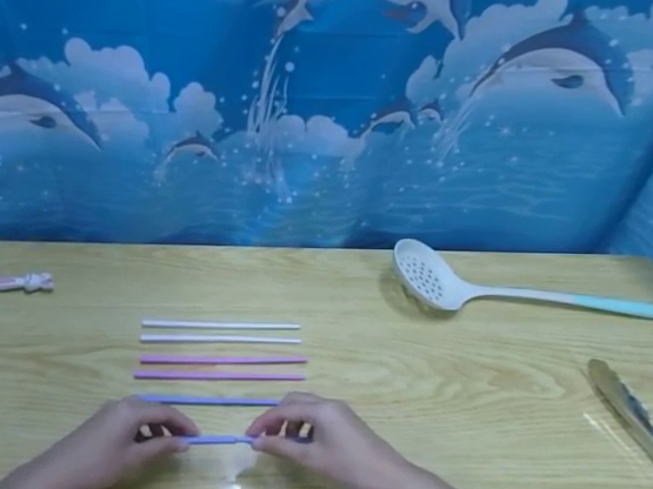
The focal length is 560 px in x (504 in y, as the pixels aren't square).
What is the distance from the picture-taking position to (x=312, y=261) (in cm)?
72.0

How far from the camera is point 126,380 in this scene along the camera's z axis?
534 mm

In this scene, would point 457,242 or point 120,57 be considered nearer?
point 120,57

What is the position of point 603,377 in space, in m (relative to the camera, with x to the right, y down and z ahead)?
(0.262, 0.145, 0.637)

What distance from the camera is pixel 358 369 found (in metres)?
0.602

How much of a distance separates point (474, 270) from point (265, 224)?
256 millimetres

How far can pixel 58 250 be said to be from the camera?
2.127ft

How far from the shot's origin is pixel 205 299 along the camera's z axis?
2.063 feet

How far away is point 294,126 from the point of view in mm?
618

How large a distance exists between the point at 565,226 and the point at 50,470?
69.4 cm

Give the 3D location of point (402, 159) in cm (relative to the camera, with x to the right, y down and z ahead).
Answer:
(8.4, -11.2, 70.5)

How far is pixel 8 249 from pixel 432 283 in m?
0.513

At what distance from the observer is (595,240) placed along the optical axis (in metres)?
0.854

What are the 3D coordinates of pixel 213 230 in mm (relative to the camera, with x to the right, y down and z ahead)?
(-146, -20, 719)

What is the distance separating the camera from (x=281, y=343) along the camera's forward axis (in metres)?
0.604

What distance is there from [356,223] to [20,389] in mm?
450

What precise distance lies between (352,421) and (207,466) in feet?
0.486

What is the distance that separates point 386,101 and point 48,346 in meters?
0.447

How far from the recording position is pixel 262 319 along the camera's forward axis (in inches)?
24.48
